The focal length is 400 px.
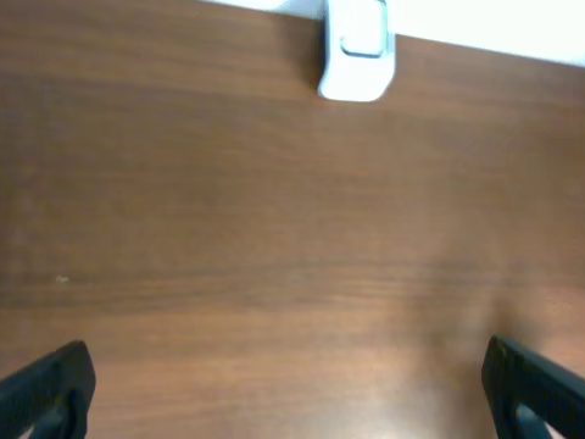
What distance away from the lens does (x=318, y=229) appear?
496 mm

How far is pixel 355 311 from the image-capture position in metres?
0.477

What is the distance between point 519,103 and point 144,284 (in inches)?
25.85

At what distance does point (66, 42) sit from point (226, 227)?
29.9 cm

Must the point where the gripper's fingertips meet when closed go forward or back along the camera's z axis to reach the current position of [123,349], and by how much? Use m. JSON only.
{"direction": "forward", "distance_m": 0.301}

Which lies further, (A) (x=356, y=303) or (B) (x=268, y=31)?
(B) (x=268, y=31)

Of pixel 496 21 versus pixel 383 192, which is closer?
pixel 383 192

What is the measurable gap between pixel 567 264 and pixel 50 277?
689mm

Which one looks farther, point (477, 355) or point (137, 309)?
point (477, 355)

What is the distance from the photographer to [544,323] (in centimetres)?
55.0

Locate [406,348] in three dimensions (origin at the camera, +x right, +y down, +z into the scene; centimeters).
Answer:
(13.9, 15.7, 48.2)

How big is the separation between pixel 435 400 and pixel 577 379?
1.501 ft

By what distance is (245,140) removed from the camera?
0.505m

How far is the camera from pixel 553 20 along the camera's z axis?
2.083 ft

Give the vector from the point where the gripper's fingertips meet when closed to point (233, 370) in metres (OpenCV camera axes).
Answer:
(-0.062, 0.126, 0.323)

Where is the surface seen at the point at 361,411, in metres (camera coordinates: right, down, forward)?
(0.078, 0.216, 0.444)

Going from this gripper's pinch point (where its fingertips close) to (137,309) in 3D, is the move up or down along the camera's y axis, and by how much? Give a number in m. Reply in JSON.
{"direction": "down", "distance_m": 0.059}

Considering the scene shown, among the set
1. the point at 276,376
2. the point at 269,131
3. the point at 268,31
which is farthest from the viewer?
the point at 268,31

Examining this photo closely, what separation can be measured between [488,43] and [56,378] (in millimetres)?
785

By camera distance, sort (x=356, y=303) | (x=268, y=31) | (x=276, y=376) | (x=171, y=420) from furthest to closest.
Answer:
(x=268, y=31) → (x=356, y=303) → (x=276, y=376) → (x=171, y=420)

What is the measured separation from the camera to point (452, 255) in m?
0.541

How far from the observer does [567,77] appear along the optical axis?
729mm

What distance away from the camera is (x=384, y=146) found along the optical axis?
56.3 cm

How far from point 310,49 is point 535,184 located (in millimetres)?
411

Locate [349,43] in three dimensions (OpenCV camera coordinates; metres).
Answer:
(0.073, -0.226, 0.507)

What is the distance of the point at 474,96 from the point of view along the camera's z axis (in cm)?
64.4

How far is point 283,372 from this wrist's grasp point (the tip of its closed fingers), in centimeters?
36.3
